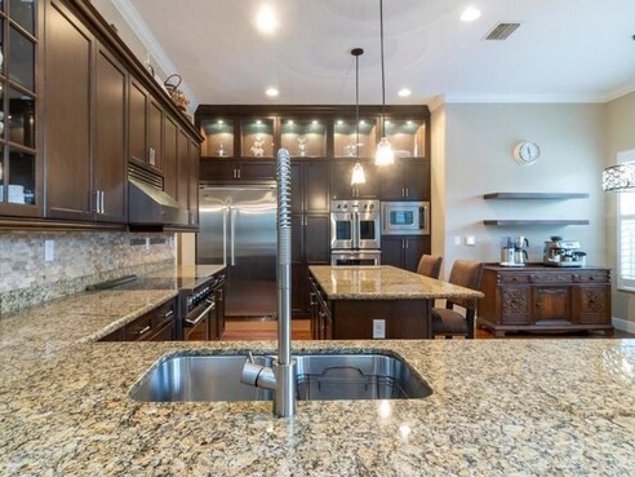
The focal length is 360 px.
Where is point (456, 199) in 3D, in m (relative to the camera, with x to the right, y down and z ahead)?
(1.81, -0.51, 4.89)

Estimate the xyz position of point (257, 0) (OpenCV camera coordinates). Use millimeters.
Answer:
(-481, -1869, 2758)

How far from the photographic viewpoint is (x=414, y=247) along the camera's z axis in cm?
523

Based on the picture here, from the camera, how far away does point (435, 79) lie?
14.4 feet

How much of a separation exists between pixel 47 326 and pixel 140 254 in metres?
1.95

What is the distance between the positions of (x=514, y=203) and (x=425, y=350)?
456cm

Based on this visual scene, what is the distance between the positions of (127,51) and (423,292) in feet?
7.79

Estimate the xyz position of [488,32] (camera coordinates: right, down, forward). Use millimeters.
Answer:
(1556, -1892, 3418)

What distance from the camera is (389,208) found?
204 inches

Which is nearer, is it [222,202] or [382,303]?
[382,303]

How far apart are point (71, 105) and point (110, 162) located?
1.43 feet

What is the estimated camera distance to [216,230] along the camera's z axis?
487 cm

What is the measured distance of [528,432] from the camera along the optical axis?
2.12 feet

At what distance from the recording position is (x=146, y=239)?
132 inches

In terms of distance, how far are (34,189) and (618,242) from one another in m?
6.11

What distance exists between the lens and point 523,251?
4.72 metres

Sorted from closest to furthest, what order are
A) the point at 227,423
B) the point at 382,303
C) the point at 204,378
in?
the point at 227,423, the point at 204,378, the point at 382,303

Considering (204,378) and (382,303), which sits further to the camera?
(382,303)

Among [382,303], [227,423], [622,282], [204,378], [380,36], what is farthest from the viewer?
[622,282]

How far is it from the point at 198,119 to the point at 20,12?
389 centimetres

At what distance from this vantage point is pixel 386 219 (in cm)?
518

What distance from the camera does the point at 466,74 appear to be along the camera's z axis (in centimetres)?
430
